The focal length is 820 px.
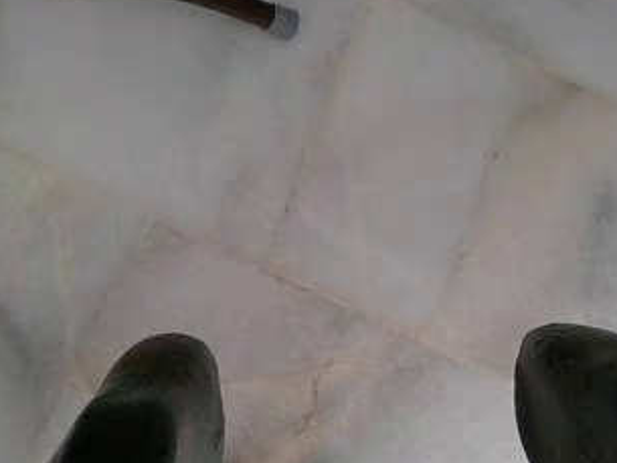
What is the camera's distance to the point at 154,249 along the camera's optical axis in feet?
2.16

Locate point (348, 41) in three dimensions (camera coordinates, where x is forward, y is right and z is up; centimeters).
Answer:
(68.7, 3.3, 15.5)

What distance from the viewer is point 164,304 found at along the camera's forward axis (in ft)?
2.13

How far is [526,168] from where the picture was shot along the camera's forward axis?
2.168ft

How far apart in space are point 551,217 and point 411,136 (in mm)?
128

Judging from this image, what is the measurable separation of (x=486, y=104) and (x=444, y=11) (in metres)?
0.09

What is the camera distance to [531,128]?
2.189 feet

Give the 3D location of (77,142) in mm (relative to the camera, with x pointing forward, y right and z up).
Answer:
(680, -192, 73)

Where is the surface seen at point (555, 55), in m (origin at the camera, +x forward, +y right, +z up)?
(0.678, 0.199, 0.141)

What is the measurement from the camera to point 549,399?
0.09 m

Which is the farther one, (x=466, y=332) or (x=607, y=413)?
(x=466, y=332)

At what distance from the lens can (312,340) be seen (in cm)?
64.0

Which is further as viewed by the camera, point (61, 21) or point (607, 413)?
point (61, 21)

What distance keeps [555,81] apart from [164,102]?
1.044 feet

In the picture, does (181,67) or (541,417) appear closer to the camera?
(541,417)

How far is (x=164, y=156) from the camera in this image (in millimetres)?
674

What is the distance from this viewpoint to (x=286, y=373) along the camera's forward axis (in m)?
0.64

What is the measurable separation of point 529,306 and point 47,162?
40.7 centimetres

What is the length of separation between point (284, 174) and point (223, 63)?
108mm

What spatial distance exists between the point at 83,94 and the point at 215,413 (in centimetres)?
62.9

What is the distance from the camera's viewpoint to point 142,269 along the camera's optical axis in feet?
2.15
